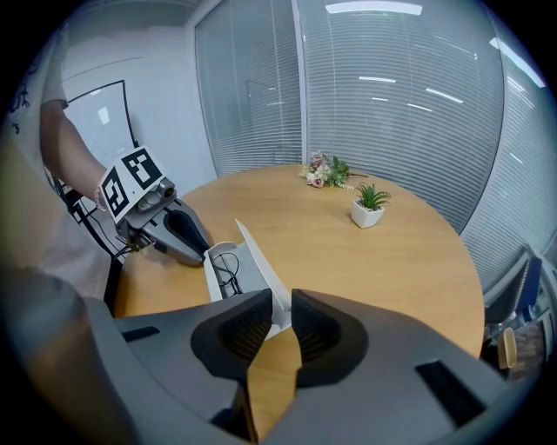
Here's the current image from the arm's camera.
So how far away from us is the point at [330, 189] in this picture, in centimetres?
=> 43.6
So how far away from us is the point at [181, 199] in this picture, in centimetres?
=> 47.2
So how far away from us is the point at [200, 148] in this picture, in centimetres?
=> 121.3
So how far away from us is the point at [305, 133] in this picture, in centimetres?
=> 70.9
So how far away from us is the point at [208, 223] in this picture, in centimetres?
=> 31.1
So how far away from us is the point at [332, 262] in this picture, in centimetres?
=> 19.7
